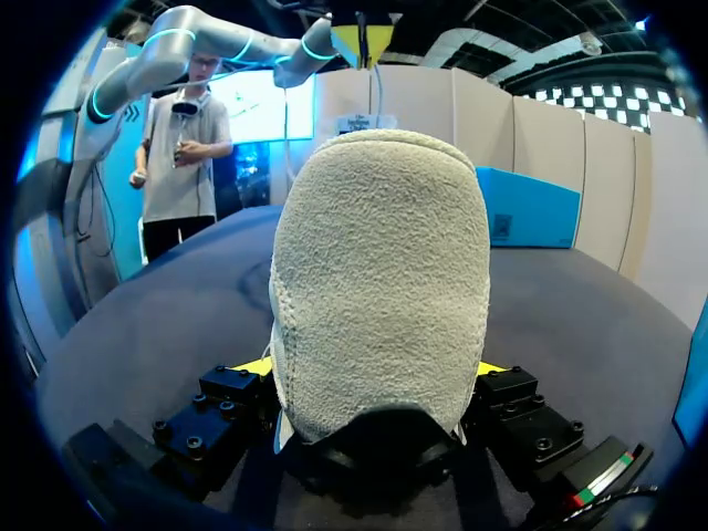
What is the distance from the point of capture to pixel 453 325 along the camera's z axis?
63mm

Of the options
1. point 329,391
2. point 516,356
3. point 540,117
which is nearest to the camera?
point 329,391

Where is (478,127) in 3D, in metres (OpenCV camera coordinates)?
(0.928, -1.233, 1.557)

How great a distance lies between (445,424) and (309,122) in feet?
6.730

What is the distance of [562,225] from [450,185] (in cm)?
52.6

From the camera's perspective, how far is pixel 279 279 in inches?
2.69

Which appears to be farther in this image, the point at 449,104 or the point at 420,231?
the point at 449,104

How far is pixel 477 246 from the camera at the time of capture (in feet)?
0.221

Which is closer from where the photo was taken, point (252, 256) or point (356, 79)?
point (252, 256)

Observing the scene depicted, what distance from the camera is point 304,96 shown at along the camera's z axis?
4.808 feet

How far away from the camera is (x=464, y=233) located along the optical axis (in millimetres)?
65

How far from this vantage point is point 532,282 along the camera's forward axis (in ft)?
0.832

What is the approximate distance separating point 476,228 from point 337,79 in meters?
2.216

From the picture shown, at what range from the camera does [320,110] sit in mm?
1630

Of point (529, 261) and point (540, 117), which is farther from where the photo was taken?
point (540, 117)

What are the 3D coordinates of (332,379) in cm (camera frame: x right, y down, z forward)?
(-1.1, 3.1, 6.1)

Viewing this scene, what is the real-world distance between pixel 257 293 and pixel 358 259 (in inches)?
7.96

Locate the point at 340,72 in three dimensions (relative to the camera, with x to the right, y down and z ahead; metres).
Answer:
(-0.258, -1.743, 1.470)

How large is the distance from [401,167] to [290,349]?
0.206ft

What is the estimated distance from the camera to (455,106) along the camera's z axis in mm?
1434

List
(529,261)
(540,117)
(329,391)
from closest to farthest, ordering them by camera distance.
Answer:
1. (329,391)
2. (529,261)
3. (540,117)

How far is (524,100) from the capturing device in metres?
1.430

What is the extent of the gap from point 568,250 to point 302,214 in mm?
583
